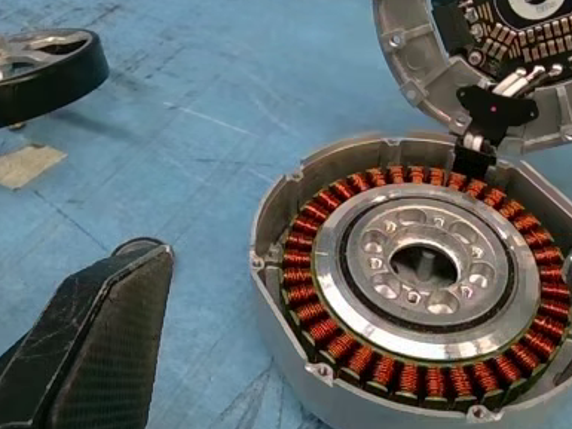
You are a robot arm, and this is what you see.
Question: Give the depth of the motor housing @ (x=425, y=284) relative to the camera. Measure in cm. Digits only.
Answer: 15.2

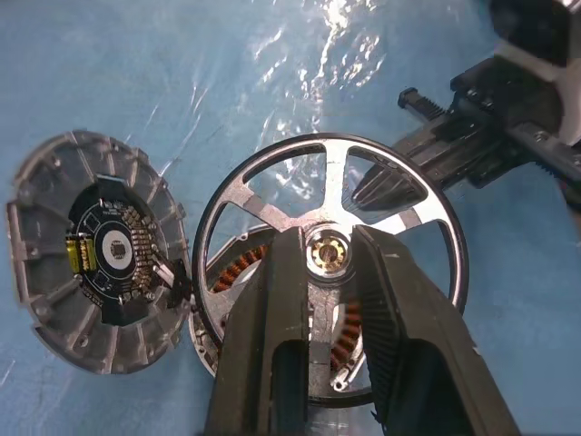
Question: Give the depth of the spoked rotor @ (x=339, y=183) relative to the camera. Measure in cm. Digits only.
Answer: 10.9

